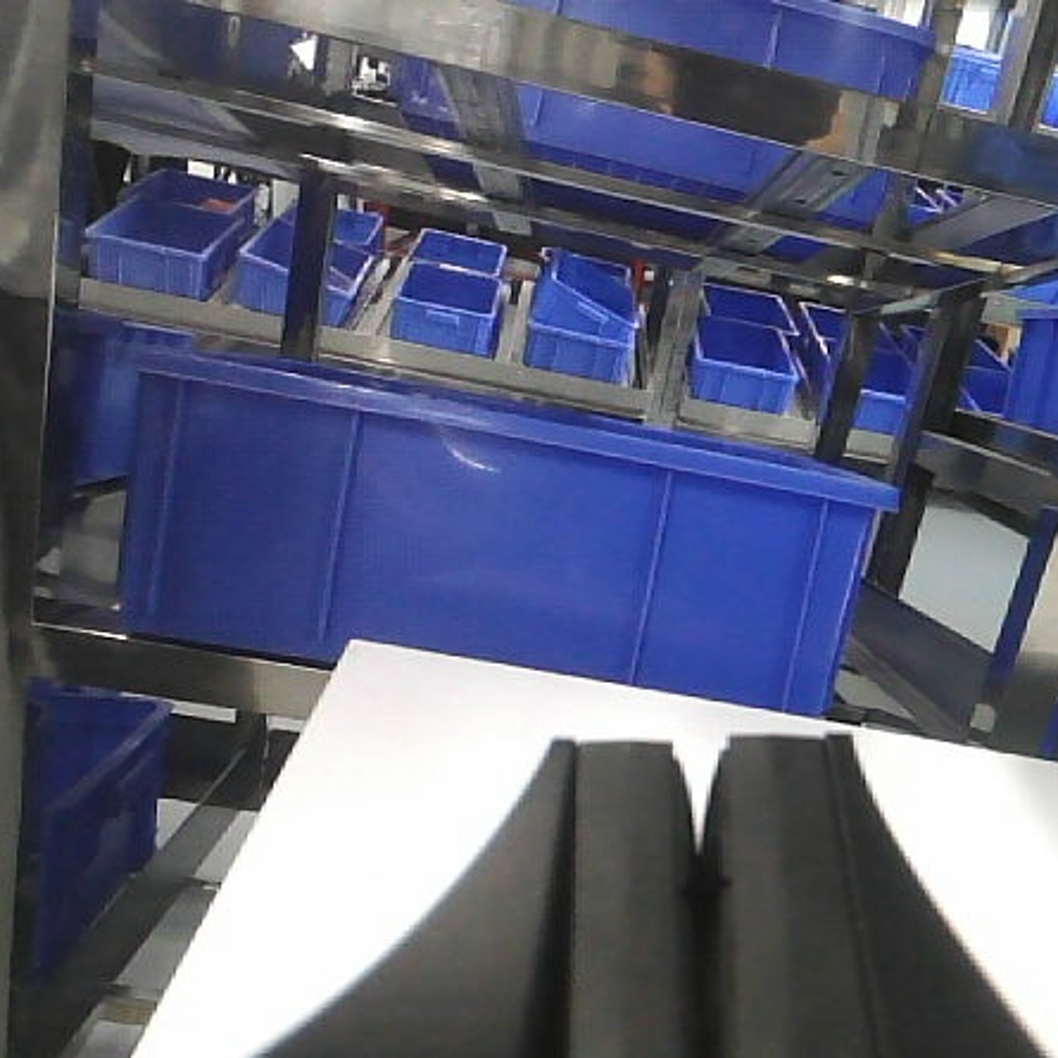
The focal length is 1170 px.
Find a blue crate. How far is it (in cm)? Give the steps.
Location: (305, 498)
Edges: (131, 484), (852, 599)
Apparent size = sqrt((852 - 131)^2 + (599 - 484)^2) = 730 px
True size ≈ 44.2 cm
Distance = focal length * true size / apparent size = 1170 * 44.2 / 730 = 70.8 cm
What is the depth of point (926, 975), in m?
0.080
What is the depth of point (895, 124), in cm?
65.6
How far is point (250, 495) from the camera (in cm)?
69.8
